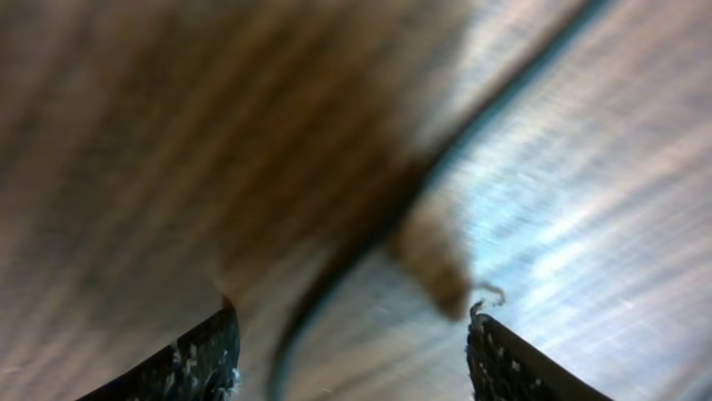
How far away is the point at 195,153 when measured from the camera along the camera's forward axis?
0.074 meters

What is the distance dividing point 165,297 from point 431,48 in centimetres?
8.5

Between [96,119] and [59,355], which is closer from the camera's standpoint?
[96,119]

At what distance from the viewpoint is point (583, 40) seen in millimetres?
69

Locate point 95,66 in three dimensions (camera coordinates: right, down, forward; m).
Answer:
(-0.047, -0.024, 0.065)

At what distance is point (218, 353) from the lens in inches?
3.23

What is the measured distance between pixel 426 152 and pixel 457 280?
0.123 feet

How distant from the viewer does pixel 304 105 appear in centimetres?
7.1

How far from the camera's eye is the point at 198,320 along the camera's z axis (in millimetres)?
94

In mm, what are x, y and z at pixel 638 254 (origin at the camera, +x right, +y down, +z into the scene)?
(75, 14, 96)

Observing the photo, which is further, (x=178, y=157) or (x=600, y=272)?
(x=600, y=272)

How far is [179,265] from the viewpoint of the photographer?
0.283ft

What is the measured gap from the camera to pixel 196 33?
64mm

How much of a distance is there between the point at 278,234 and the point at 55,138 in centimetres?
4.8

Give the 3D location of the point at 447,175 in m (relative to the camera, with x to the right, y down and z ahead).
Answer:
(0.020, -0.006, 0.081)

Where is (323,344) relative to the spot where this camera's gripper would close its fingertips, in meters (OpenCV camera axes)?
(-0.009, 0.007, 0.007)

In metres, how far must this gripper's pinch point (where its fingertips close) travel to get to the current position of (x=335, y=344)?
0.011

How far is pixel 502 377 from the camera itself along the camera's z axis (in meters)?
0.075

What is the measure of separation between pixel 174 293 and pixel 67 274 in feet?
0.079

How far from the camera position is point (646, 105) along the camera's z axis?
7.6 cm

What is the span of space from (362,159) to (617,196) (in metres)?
0.063

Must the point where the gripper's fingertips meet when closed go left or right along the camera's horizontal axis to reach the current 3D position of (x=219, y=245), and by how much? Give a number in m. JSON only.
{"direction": "left", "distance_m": 0.031}

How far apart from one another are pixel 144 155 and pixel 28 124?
2.1cm

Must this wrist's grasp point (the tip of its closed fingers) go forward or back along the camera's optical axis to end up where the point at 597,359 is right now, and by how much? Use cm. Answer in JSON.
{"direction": "forward", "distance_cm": 2.0}

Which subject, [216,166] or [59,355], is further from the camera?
[59,355]
